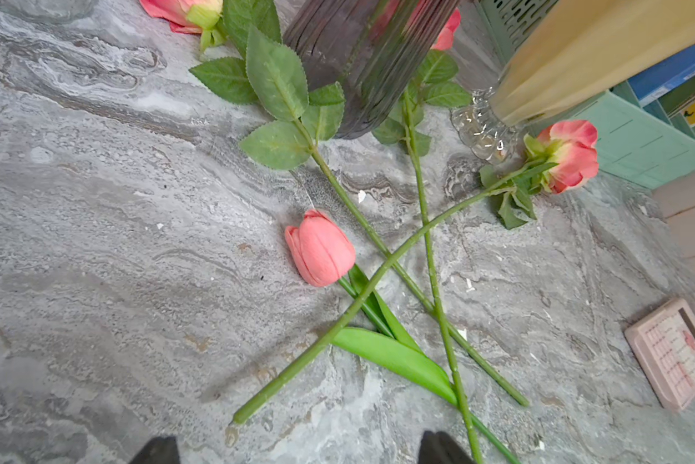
Is the thin green stem at [280, 381] less than 6cm from where the fingers end?
Answer:
Nope
Should you shift left or right to be lined up with the small pink tulip at [321, 249]?
Answer:
Right
Report the distance the small pink tulip at [321, 249] lies ahead of the fingertips along the gripper's heading.
Answer:
~13.0cm
